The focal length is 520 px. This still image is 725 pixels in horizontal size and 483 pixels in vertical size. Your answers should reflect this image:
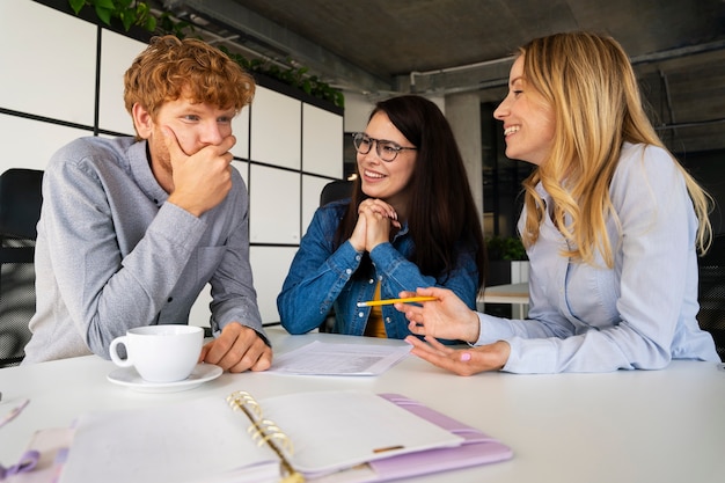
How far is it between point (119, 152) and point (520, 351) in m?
0.97

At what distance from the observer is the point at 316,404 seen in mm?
551

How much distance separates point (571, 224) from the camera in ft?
3.63

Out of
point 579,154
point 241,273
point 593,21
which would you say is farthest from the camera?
point 593,21

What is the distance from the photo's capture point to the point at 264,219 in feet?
13.6

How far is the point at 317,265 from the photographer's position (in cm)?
164

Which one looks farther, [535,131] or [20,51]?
[20,51]

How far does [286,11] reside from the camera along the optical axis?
16.1 feet

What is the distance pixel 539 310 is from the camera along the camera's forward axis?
4.03ft

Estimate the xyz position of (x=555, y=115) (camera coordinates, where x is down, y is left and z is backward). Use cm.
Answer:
(-29, -44, -117)

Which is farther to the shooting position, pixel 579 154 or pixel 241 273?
pixel 241 273

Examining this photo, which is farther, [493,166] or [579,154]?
[493,166]

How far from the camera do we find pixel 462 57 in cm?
619

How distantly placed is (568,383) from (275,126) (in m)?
3.83

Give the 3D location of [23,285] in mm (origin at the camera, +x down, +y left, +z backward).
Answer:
(108, 834, -1271)

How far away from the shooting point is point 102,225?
1.01 meters

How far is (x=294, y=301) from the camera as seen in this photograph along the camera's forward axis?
4.78ft

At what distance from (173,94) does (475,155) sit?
257 inches

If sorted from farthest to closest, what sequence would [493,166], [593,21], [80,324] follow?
[493,166] → [593,21] → [80,324]

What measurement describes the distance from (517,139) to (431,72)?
18.7ft

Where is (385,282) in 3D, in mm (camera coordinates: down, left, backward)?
(120, -67, -1527)

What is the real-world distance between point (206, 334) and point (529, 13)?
483cm

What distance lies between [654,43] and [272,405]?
6.48 meters
